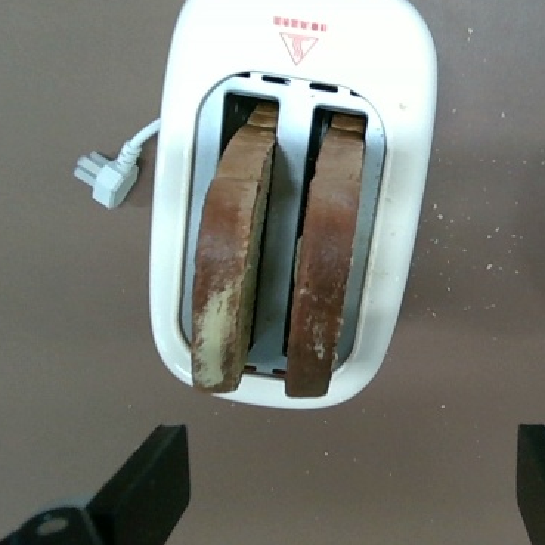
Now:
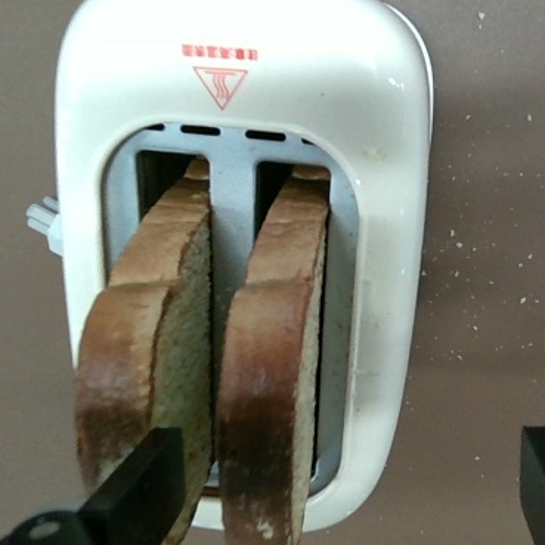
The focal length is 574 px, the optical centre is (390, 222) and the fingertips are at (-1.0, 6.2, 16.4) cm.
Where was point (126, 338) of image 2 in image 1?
[235, 207]
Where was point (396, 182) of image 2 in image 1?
[415, 127]
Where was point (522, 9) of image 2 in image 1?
[502, 29]
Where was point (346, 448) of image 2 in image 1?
[359, 332]
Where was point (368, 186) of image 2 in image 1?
[395, 128]
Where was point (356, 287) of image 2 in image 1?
[379, 204]
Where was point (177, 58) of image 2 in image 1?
[269, 25]
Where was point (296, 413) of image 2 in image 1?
[350, 259]
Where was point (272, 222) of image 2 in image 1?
[328, 147]
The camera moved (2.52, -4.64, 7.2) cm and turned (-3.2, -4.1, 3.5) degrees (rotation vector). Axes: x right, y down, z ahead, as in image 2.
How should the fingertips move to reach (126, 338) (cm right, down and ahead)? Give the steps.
Match in image 1: (235, 207)
Lens distortion: small
Without the rotation = (235, 207) rotated by (3.2, 4.1, -3.5) degrees = (276, 183)
Disparity in y = 183 - 338 = -155 px
Pixels from centre = 183 - 222 = -39 px
Depth = (focal length · move down - pixels from centre · move ahead) / disparity = (574 · (-4.64) - (-39) · 7.2) / (-155) = (-2663.36 - (-280.8)) / (-155) = -2382.56 / (-155) = 15.4 cm
Right of the camera = (x - centre x) · depth / focal length = (126 - 390) · 15.4 / 574 = -7.1 cm
Down from the camera = (y - centre y) · depth / focal length = (338 - 222) · 15.4 / 574 = 3.1 cm
From the fingertips = (right, down, depth) - fingertips = (-7.1, 3.1, 15.4) - (-1.0, 6.2, 16.4) = (-6.1, -3.1, -1.0) cm
Between the fingers? no
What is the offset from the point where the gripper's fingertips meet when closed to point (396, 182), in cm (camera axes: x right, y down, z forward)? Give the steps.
Match in image 1: (415, 127)
Lens distortion: small
Without the rotation = (415, 127) rotated by (3.2, 4.1, -3.5) degrees = (450, 90)
Disparity in y = 90 - 182 = -92 px
Pixels from centre = 90 - 222 = -132 px
Depth = (focal length · move down - pixels from centre · move ahead) / disparity = (574 · (-4.64) - (-132) · 7.2) / (-92) = (-2663.36 - (-950.4)) / (-92) = -1712.96 / (-92) = 18.6 cm
Right of the camera = (x - centre x) · depth / focal length = (396 - 390) · 18.6 / 574 = 0.2 cm
Down from the camera = (y - centre y) · depth / focal length = (182 - 222) · 18.6 / 574 = -1.3 cm
From the fingertips = (right, down, depth) - fingertips = (0.2, -1.3, 18.6) - (-1.0, 6.2, 16.4) = (1.2, -7.5, 2.2) cm
Between the fingers? no
